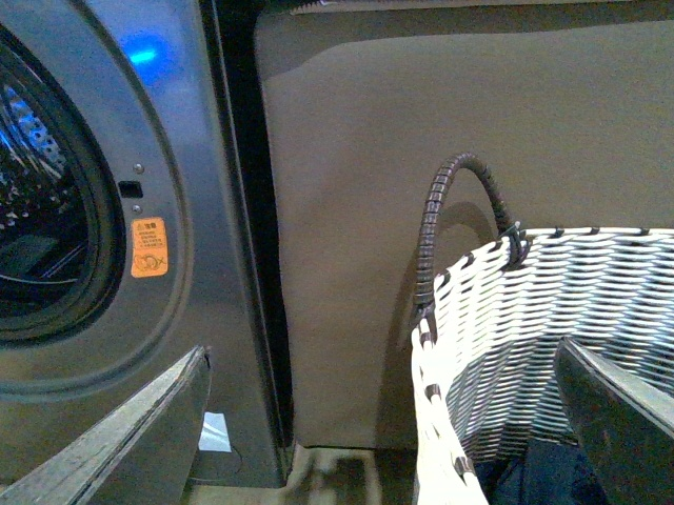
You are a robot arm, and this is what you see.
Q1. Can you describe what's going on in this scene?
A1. A grey front-loading machine with a round door stands on the left, next to a plain grey panel. On the right is a woven basket with an arched handle and some dark fabric inside it. The two jaws of a gripper reach in from the lower edges of the view.

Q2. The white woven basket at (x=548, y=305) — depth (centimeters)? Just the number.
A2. 39.3

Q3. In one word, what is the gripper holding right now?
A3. Nothing

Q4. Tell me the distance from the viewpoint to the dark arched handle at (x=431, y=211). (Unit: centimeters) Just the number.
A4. 24.7

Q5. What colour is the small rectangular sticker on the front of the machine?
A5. Orange

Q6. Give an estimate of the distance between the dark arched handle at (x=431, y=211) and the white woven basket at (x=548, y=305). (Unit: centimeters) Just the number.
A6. 21.7

